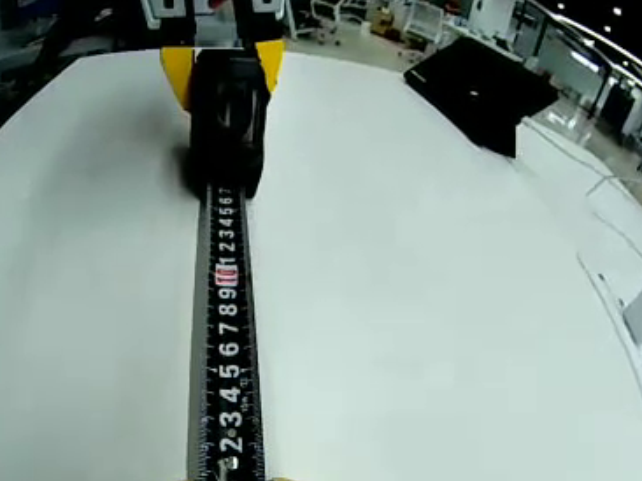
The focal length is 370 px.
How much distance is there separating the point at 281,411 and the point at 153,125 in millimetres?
272

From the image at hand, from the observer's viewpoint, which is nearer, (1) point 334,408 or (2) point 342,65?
(1) point 334,408

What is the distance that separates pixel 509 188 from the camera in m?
0.369

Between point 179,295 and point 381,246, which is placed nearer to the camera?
point 179,295

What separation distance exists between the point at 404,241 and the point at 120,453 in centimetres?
20.6

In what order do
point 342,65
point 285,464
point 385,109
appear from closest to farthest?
point 285,464
point 385,109
point 342,65

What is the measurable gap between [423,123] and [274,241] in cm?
30.6

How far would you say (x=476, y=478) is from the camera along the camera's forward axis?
140 mm

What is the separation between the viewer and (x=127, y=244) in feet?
0.618

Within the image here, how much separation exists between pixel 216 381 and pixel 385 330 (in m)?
0.093

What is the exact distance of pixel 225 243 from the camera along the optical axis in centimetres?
19.0

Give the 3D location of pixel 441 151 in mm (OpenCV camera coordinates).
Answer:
(132, -97, 381)

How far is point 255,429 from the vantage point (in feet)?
0.398

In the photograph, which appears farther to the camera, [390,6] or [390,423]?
[390,6]

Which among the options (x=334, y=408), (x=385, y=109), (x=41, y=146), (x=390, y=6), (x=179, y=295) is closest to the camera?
(x=334, y=408)

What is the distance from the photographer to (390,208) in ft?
0.892

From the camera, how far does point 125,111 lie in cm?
31.8

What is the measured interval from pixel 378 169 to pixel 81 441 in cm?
28.5

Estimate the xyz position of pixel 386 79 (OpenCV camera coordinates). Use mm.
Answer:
(116, -258, 556)

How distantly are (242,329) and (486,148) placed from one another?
0.414m

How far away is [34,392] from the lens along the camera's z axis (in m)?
0.113

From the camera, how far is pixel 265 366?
0.512 feet

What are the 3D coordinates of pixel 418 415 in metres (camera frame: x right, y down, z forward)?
(0.049, 0.078, 0.157)
